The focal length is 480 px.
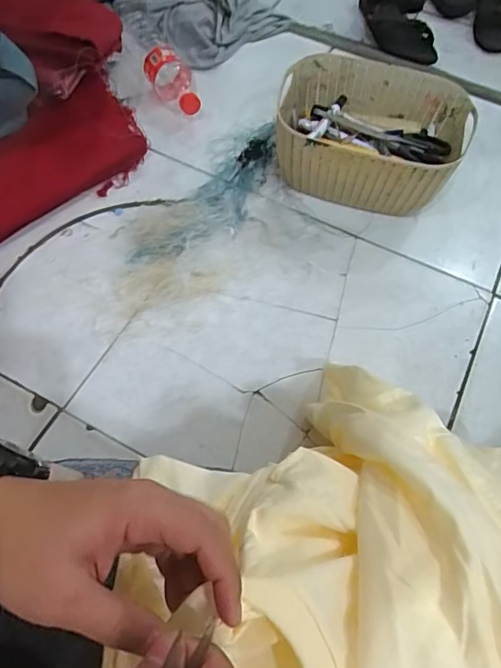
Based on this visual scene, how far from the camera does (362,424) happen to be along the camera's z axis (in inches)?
14.51

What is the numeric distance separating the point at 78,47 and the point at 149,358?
0.42 meters

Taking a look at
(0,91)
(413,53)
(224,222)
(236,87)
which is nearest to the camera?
(0,91)

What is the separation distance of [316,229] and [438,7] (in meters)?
0.75

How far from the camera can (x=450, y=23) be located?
104.0 cm

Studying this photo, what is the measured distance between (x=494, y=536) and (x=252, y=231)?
0.49 meters

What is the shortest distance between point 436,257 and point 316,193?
18.9 centimetres

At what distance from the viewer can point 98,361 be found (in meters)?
0.58

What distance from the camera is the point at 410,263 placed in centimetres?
66.3

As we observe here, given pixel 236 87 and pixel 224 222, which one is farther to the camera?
pixel 236 87

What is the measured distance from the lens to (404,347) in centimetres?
60.2

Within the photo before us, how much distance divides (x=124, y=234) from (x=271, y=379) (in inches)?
11.56

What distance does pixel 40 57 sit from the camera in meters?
0.61

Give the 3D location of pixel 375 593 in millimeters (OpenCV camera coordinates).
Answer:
(73, 151, 281)

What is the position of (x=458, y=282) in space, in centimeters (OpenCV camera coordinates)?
(28.0, -7.0, 64.8)

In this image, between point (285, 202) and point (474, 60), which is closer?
point (285, 202)

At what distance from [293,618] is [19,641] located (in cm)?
17.0

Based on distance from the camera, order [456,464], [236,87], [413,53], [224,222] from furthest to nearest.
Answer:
[413,53] → [236,87] → [224,222] → [456,464]

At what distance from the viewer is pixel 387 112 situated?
2.388 feet

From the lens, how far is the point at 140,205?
2.275ft

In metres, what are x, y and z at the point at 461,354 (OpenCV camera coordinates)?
(0.263, 0.026, 0.598)

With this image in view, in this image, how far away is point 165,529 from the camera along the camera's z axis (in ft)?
0.78
